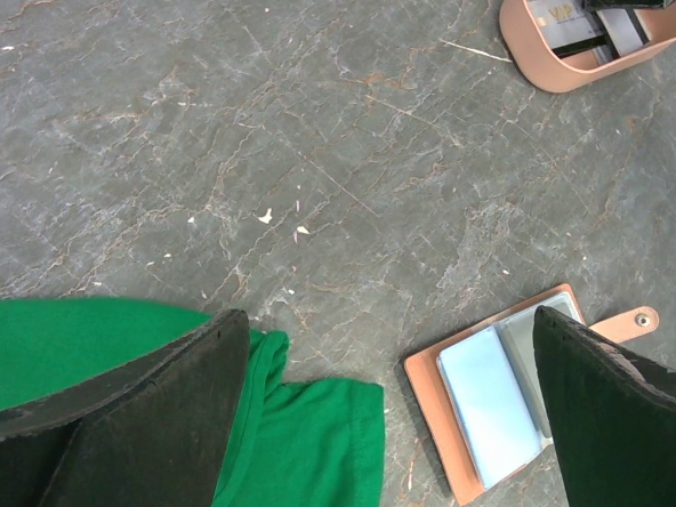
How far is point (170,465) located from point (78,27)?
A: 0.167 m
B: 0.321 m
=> B
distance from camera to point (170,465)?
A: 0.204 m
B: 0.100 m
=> B
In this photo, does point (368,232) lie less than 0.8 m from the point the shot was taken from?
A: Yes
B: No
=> A
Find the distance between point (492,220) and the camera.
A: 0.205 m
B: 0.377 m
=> B
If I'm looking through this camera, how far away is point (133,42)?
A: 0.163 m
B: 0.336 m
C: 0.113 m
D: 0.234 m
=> B
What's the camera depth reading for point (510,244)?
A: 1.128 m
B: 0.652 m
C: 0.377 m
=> C
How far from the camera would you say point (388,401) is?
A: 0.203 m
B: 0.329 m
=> B
